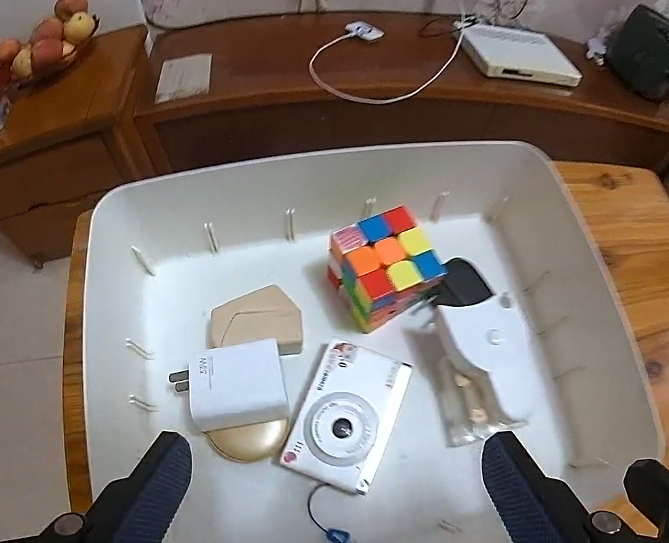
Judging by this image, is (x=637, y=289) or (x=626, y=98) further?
(x=626, y=98)

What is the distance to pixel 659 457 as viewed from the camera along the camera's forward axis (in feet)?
0.55

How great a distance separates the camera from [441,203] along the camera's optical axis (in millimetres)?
310

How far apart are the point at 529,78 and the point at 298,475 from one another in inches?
42.20

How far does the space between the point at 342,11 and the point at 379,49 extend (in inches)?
9.27

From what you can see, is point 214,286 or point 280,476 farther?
point 214,286

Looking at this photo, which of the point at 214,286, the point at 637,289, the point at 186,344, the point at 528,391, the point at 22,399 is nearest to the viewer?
the point at 528,391

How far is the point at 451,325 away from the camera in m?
0.24

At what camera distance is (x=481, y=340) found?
235 millimetres

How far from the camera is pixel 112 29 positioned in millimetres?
817

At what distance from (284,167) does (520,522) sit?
0.731 ft

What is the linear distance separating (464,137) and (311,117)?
16.04 inches

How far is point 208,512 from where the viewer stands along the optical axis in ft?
0.71

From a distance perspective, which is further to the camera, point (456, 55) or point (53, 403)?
point (456, 55)

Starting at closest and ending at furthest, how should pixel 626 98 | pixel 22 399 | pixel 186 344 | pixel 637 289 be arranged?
pixel 186 344
pixel 637 289
pixel 22 399
pixel 626 98

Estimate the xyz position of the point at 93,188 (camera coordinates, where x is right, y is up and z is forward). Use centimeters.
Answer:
(-52.9, 19.9, 80.4)

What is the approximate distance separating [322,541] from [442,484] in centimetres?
8.5

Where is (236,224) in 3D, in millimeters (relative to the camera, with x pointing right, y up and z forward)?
(-68, 34, 283)

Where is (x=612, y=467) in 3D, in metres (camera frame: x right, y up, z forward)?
(0.180, -0.119, 0.201)

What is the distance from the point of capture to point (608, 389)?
218 mm

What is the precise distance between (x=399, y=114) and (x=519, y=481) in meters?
0.96

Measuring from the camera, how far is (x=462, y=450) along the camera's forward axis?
0.25m

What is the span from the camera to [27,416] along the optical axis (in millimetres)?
796
